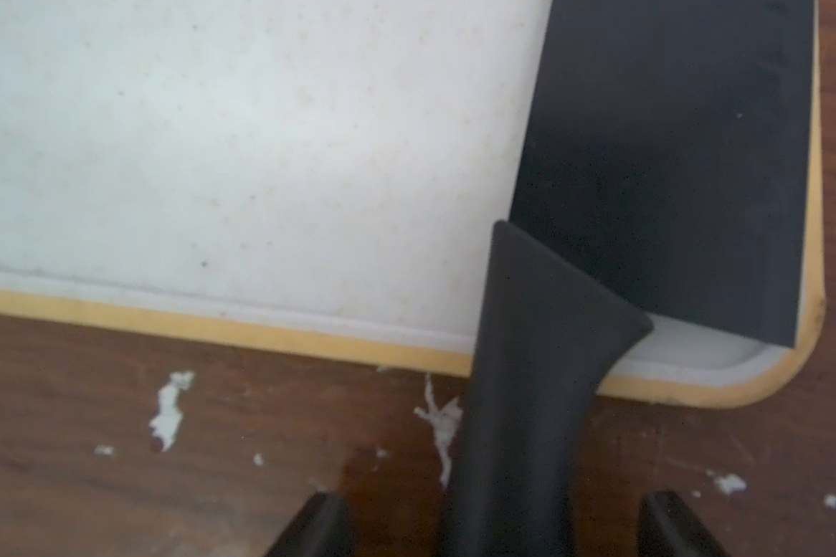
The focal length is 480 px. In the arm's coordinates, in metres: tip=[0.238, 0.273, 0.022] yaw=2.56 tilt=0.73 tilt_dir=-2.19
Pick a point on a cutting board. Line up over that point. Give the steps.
Cutting board: pixel (154, 41)
Where the gripper would land: (476, 504)
Offset right in the picture ~ -0.078 m
Offset up in the picture ~ 0.093 m
Picture right, in the arm's axes = (cos(yaw), sin(yaw)) = (cos(2.56), sin(2.56)) = (-0.836, 0.549)
Picture up, in the arm's axes = (-sin(yaw), cos(yaw)) = (-0.549, -0.836)
Move = offset right * picture right + offset up * picture up = -0.078 * (-0.836, 0.549) + 0.093 * (-0.549, -0.836) = (0.014, -0.121) m
Target = tip + move = (0.238, 0.273) + (0.014, -0.121) = (0.252, 0.152) m
Distance to move = sqrt(0.014**2 + (-0.121)**2) = 0.122 m
Already lined up (within 0.02 m)? 0.122 >= 0.02, so no
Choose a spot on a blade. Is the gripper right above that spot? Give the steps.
Blade: pixel (661, 182)
Where the gripper would land: (476, 504)
Offset right in the picture ~ 0.043 m
Offset up in the picture ~ 0.063 m
Picture right, in the arm's axes = (cos(yaw), sin(yaw)) = (cos(2.56), sin(2.56)) = (-0.836, 0.549)
Picture up, in the arm's axes = (-sin(yaw), cos(yaw)) = (-0.549, -0.836)
Move = offset right * picture right + offset up * picture up = 0.043 * (-0.836, 0.549) + 0.063 * (-0.549, -0.836) = (-0.071, -0.029) m
Target = tip + move = (0.238, 0.273) + (-0.071, -0.029) = (0.167, 0.244) m
Distance to move = sqrt((-0.071)**2 + (-0.029)**2) = 0.077 m
Lined up (within 0.02 m)? 0.077 >= 0.02, so no
